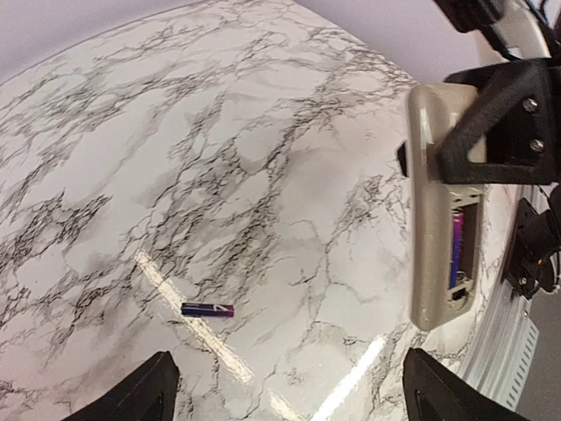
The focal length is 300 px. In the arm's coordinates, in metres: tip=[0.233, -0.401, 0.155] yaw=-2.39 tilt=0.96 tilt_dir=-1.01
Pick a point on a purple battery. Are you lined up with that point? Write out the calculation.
Purple battery: pixel (189, 309)
Going straight down, the gripper lands at: (243, 369)
Gap right in the image ≈ -0.045 m
Gap up in the image ≈ 0.046 m
Image right, in the arm's axes = (cos(yaw), sin(yaw)) = (cos(-2.39), sin(-2.39)) = (-0.731, -0.683)
Image up, in the arm's axes = (-sin(yaw), cos(yaw)) = (0.683, -0.731)
Move = gap right × image right + gap up × image up = -0.045 × (-0.731, -0.683) + 0.046 × (0.683, -0.731) = (0.064, -0.003) m
Goal = tip + move = (0.233, -0.401) + (0.064, -0.003) = (0.297, -0.404) m
Distance to move = √(0.064² + (-0.003)²) = 0.064 m
Lined up (within 0.02 m)? 0.064 ≥ 0.02, so no
